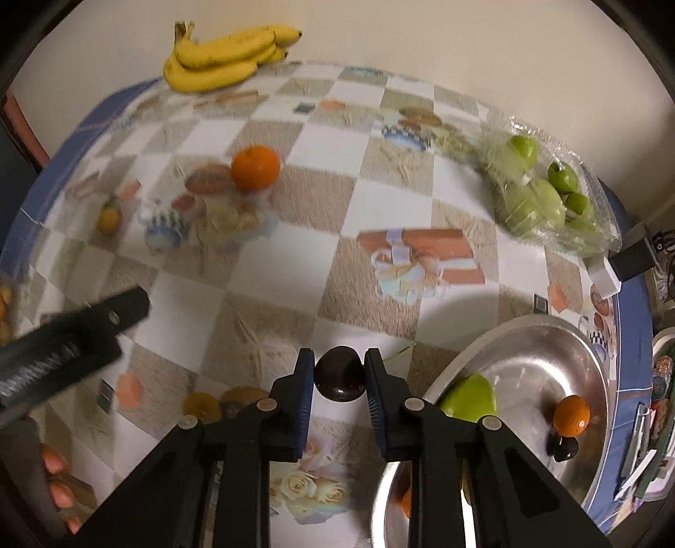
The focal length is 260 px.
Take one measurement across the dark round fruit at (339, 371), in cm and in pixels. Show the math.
Physical span ≈ 2.8 cm
Edge pixels: (339, 345), (339, 402)
Apparent span = 402 − 345 = 57 px
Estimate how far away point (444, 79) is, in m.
0.270
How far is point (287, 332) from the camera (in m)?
0.163
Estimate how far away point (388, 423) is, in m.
0.073
